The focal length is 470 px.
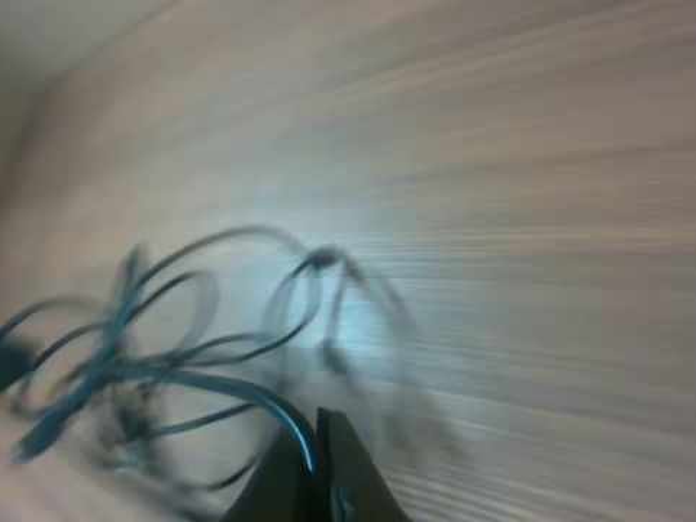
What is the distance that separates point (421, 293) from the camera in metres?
0.290

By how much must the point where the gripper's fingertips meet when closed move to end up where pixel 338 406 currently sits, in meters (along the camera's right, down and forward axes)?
(0.000, 0.056, 0.199)

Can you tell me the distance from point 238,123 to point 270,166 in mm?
80

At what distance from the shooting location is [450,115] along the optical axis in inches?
12.69

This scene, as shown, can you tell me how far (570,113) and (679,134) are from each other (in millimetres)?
55

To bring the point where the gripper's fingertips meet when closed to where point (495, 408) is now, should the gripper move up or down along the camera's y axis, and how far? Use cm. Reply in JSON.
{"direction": "down", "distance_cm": 4.1}

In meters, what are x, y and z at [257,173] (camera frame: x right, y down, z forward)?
(-0.081, -0.078, 0.413)

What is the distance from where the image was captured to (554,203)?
0.870ft

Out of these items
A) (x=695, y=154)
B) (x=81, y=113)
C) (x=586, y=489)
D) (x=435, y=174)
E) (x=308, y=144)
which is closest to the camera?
(x=586, y=489)

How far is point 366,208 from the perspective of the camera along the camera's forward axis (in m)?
0.334

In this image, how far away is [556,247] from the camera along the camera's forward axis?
257 mm

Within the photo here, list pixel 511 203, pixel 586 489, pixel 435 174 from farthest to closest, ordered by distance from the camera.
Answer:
pixel 435 174, pixel 511 203, pixel 586 489

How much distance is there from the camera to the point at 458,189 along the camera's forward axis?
11.79 inches

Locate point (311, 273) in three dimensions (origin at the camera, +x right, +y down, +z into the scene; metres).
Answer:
(-0.027, 0.009, 0.341)

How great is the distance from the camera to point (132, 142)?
0.564 metres

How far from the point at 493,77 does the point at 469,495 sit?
0.252 meters

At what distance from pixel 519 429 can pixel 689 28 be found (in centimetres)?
22.9

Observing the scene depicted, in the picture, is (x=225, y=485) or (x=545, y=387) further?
(x=225, y=485)

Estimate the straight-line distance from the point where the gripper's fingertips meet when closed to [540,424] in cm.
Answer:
17.5

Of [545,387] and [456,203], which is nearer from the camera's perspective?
[545,387]

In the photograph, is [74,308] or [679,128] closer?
[679,128]

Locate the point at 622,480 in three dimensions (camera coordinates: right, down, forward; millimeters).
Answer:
(118, 95, 209)

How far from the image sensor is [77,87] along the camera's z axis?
743mm

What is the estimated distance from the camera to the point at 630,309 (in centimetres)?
22.9

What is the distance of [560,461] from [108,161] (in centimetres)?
58.9

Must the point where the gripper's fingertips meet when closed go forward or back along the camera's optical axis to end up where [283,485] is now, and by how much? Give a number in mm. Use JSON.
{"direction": "back", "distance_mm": 32}
